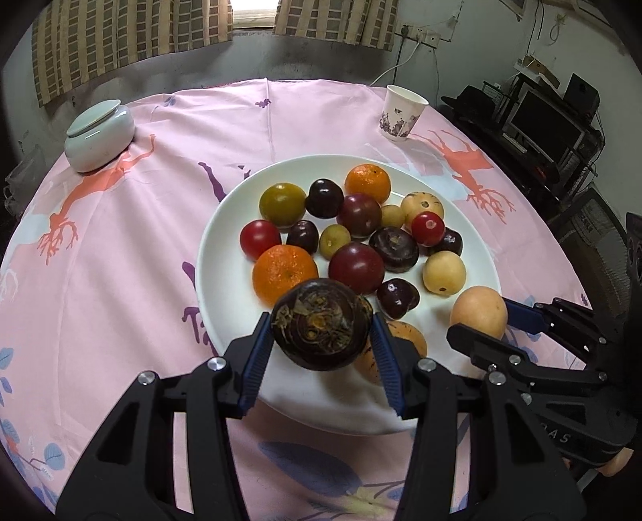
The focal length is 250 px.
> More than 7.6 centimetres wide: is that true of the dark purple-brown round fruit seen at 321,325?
No.
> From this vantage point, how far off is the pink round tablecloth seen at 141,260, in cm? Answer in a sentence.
The estimated depth of the pink round tablecloth seen at 141,260 from the camera is 18.1 centimetres.
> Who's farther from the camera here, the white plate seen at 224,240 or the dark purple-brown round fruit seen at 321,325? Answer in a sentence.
Between the white plate seen at 224,240 and the dark purple-brown round fruit seen at 321,325, the more distant from the lens is the white plate.
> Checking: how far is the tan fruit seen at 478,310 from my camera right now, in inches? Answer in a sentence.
Measured from the camera, the tan fruit seen at 478,310 is 5.0 inches away.
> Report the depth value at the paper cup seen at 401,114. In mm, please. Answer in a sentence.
The paper cup seen at 401,114 is at a depth of 326 millimetres.
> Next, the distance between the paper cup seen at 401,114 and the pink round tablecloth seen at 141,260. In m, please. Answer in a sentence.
The segment joining the paper cup seen at 401,114 and the pink round tablecloth seen at 141,260 has a length of 0.394 metres.
